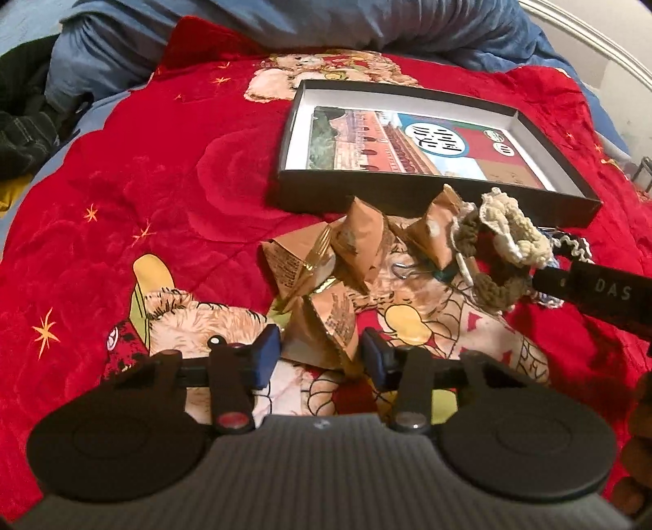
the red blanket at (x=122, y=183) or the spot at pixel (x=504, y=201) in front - The spot at pixel (x=504, y=201).
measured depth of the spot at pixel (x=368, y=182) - 213 millimeters.
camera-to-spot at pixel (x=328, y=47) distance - 547 millimeters.
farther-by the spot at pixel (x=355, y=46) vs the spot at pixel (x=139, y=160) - 291 millimeters.
